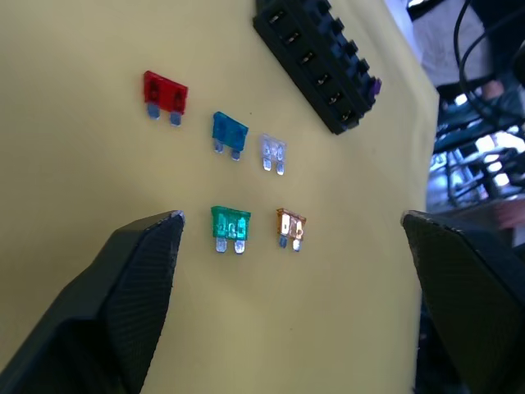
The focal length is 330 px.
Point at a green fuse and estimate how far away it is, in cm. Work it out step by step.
Position in the image: (230, 222)
Opposite edges: (224, 251), (231, 209)
Apparent size = sqrt((231 - 224)**2 + (251 - 209)**2) = 43 px
True size ~ 1.7 cm
Depth = focal length * true size / apparent size = 330 * 1.7 / 43 = 13.0 cm
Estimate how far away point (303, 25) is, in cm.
19.0
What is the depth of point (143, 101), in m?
0.127
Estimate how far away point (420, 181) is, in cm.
31.2
